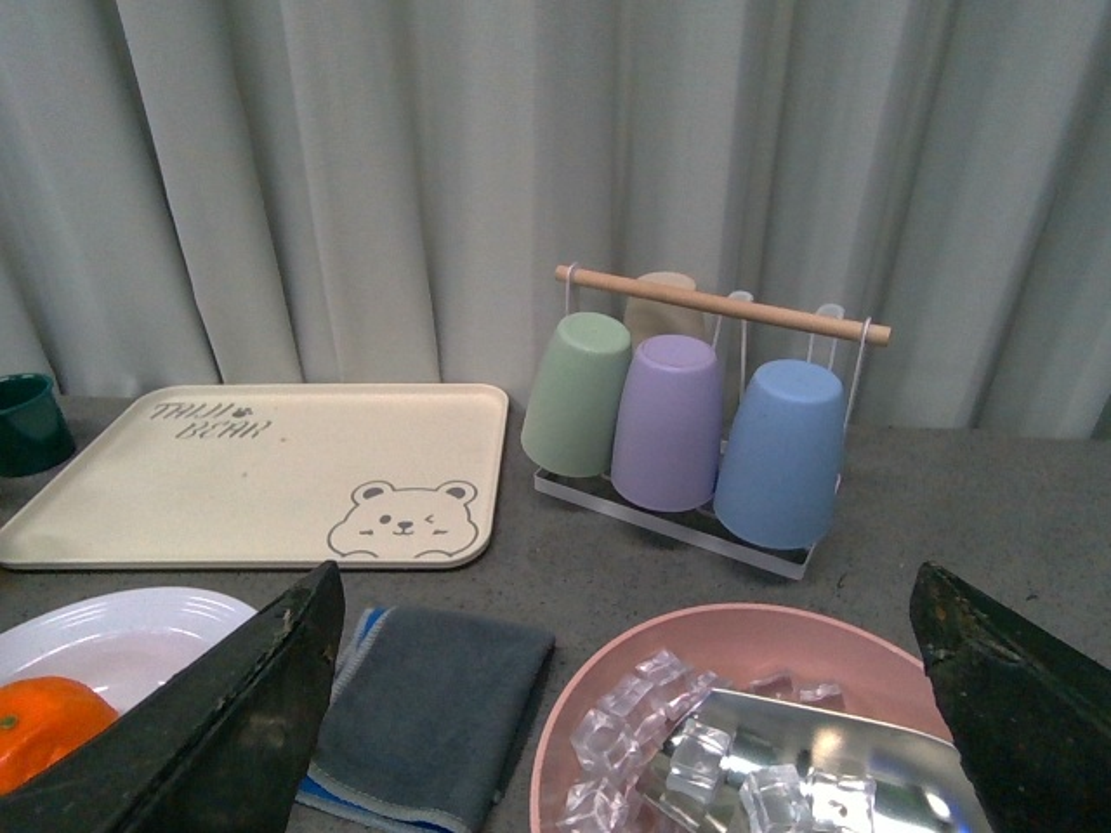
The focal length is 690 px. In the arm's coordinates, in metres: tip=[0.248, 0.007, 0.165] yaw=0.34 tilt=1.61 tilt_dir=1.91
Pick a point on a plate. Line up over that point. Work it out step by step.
Plate: at (122, 630)
Where the gripper would land: below the image
Offset right in the image ≈ -0.289 m
Offset up in the image ≈ 0.239 m
Image right, in the arm's axes = (cos(yaw), sin(yaw)) = (cos(0.34), sin(0.34)) = (0.943, 0.333)
Image up, in the arm's axes = (-sin(yaw), cos(yaw)) = (-0.333, 0.943)
Move = offset right * image right + offset up * image up = -0.289 * (0.943, 0.333) + 0.239 * (-0.333, 0.943) = (-0.352, 0.129) m
Goal = tip + move = (0.248, 0.007) + (-0.352, 0.129) = (-0.104, 0.136) m
Length of the move = sqrt((-0.352)^2 + 0.129^2) = 0.375 m
Lined up before the move (within 0.02 m)? 0.375 >= 0.02, so no
